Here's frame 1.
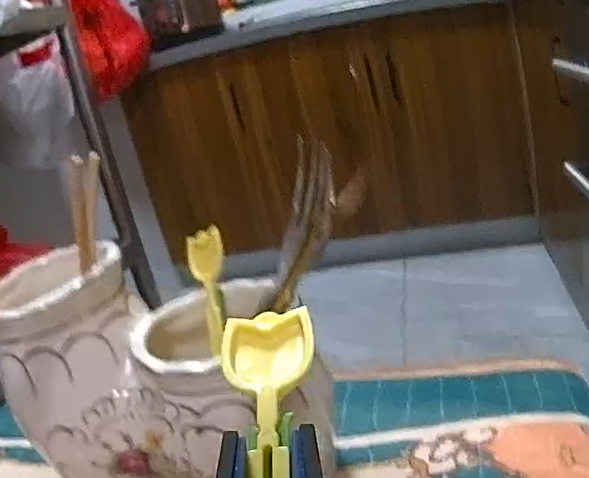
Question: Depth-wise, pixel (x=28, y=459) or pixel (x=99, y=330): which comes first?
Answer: pixel (x=99, y=330)

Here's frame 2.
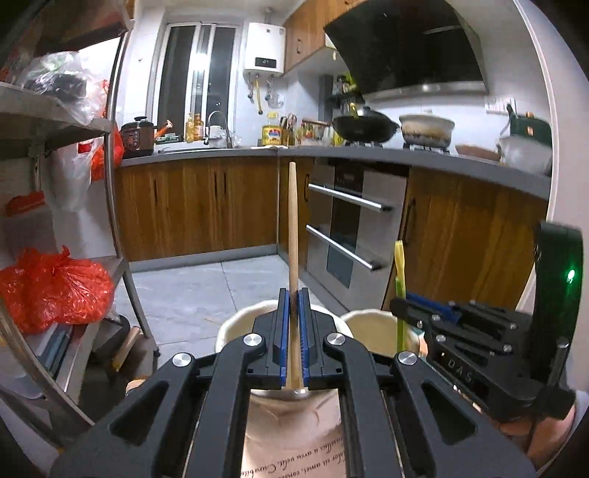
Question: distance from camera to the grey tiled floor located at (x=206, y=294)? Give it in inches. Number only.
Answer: 47.6

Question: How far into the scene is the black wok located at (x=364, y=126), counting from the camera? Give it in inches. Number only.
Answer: 38.0

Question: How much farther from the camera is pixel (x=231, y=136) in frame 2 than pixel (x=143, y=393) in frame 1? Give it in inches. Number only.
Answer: 58.3

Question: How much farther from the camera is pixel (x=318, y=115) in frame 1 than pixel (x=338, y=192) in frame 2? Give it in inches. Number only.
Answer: 28.9

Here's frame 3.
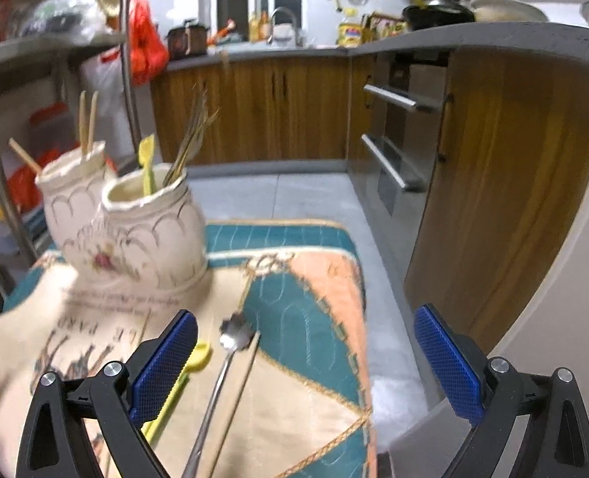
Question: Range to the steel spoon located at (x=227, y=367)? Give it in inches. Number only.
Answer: 6.8

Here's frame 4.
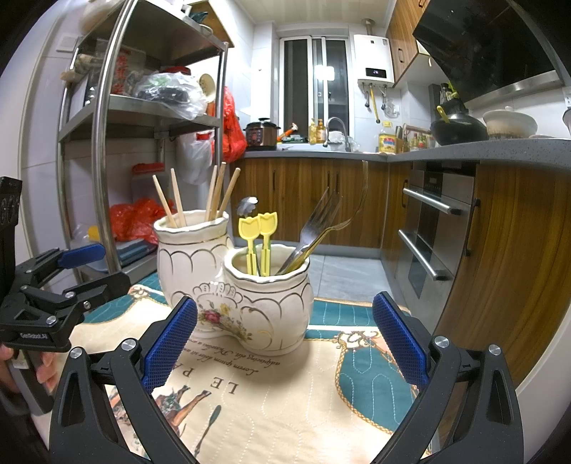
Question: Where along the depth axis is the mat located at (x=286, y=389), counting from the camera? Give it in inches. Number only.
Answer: 6.5

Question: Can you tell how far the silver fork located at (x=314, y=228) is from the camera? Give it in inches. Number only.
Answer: 8.1

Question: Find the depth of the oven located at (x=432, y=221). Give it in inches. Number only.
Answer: 26.7

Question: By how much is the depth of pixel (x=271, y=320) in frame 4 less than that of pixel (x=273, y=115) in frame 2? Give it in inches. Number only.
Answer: 59.0

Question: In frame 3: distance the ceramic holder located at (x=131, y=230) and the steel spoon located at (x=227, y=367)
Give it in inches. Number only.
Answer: 4.9

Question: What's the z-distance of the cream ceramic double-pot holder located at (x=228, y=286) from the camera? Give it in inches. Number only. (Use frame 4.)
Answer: 7.5

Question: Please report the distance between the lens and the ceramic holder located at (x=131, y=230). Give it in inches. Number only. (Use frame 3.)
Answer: 7.1

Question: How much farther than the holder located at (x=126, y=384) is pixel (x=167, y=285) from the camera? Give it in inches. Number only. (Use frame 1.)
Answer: 61.9

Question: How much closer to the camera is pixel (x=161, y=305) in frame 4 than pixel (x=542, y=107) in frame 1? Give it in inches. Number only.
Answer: 40.5

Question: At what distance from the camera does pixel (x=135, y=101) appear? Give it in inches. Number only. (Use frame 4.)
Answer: 14.4

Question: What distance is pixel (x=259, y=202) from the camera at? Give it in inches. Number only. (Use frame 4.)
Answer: 65.7

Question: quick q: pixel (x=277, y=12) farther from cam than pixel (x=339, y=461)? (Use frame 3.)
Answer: Yes.

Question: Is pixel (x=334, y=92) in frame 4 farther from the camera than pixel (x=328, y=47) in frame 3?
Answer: Yes.

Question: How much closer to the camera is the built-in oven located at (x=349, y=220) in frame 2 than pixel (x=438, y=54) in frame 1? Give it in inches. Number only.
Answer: 23.4

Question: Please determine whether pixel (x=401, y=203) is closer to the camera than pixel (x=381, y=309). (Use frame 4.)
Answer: No.

